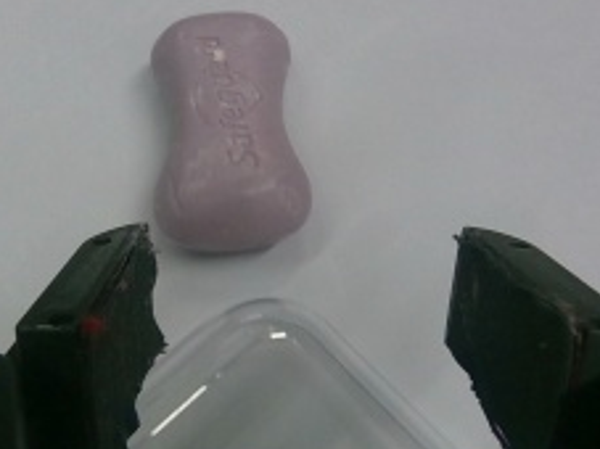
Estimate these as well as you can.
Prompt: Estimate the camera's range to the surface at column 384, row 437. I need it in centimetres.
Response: 17.5

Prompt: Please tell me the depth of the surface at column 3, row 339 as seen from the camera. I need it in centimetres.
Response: 18.1

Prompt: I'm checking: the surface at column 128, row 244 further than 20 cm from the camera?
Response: no

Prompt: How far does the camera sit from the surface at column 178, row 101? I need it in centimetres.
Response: 19.3

